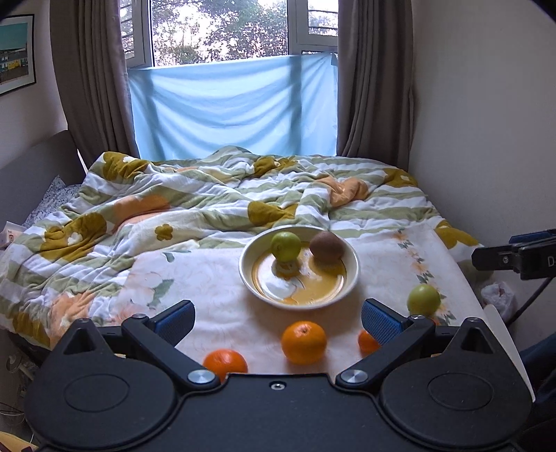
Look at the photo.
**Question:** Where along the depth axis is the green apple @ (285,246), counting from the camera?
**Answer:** Close to 437 mm.

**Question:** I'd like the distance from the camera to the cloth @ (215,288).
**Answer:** The camera is 421 mm from the cloth @ (215,288).

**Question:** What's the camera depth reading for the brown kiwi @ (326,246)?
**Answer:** Roughly 443 mm from the viewpoint.

